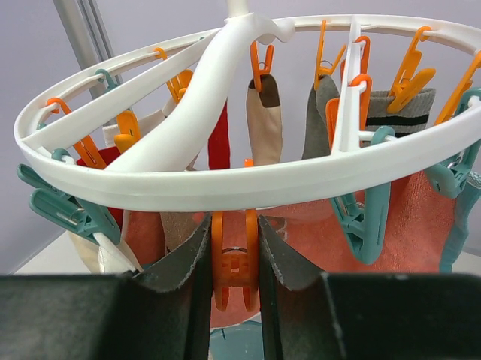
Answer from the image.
The remaining forward travel before the fingers are even with the coral cloth near (421,226) is 5.4 centimeters.
In the photo, the coral cloth near (421,226) is found to the right of the gripper.
The straight-line distance between the gripper tips and the orange clip near (234,262) is 2.7 centimeters.
